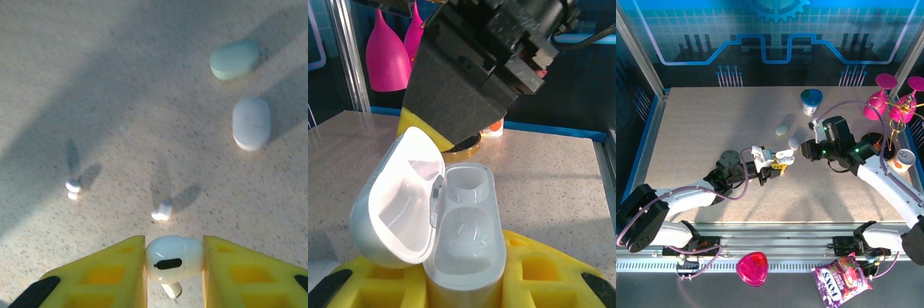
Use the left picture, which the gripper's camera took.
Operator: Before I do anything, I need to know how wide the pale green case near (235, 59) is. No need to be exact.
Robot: about 6 cm
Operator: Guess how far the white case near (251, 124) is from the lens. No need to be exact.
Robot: about 27 cm
